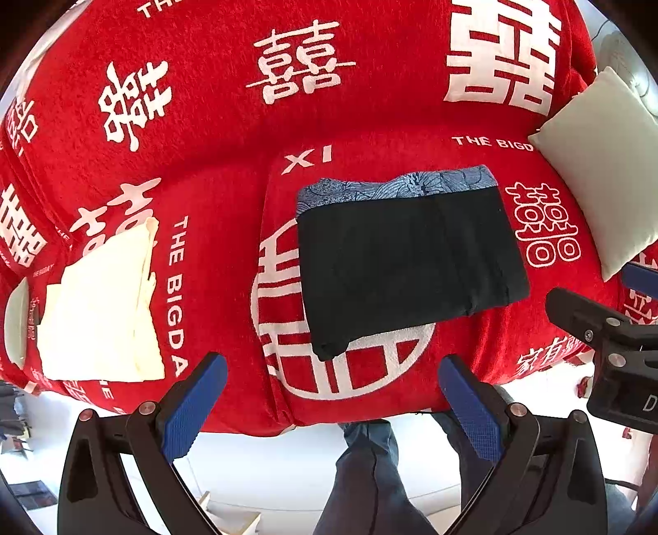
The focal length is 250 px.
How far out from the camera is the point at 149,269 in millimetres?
393

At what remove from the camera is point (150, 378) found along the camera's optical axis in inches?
13.33

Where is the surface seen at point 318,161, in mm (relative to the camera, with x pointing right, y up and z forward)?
(-25, 222, 441)

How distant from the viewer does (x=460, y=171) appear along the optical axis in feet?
0.952

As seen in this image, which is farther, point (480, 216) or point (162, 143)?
point (162, 143)

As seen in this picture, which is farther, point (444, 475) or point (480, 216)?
point (444, 475)

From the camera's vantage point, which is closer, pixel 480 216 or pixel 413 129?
pixel 480 216

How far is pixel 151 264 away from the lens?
1.312ft

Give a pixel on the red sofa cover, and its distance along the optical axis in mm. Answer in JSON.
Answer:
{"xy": [230, 173], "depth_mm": 470}

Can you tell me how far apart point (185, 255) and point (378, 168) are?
374 mm

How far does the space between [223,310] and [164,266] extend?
0.158 meters

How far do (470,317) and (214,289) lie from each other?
15.29 inches

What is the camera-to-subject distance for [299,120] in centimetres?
40.9

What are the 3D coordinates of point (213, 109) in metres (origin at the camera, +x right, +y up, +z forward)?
(-0.220, 0.316, 0.356)

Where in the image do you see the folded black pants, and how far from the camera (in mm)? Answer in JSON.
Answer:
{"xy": [408, 263], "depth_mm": 277}

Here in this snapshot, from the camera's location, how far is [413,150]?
0.417 metres

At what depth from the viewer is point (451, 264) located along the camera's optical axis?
0.886 ft

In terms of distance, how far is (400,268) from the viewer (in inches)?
10.86

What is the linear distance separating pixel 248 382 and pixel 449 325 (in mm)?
297
